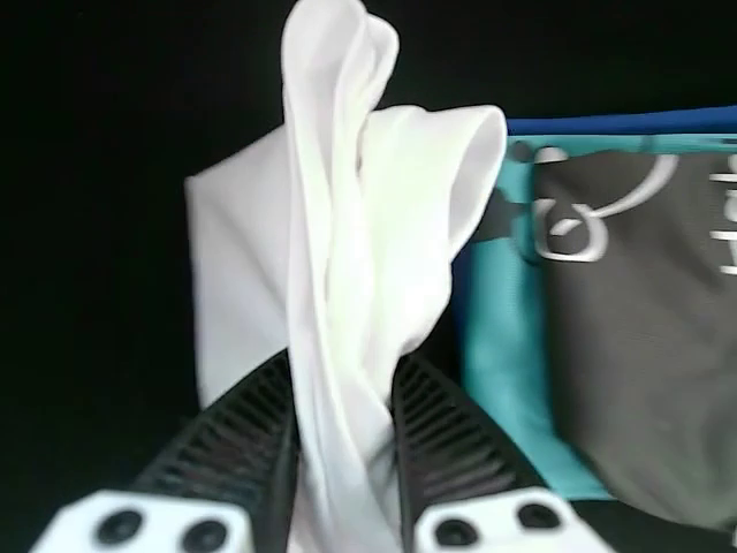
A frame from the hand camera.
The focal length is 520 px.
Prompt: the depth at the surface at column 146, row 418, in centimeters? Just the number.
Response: 25.7

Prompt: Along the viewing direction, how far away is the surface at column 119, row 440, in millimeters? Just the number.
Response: 258

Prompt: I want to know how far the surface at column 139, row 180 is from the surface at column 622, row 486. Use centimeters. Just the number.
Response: 25.0

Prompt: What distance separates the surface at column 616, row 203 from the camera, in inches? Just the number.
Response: 8.0

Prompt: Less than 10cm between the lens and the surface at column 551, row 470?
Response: no

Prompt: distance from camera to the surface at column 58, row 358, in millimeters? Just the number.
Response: 260

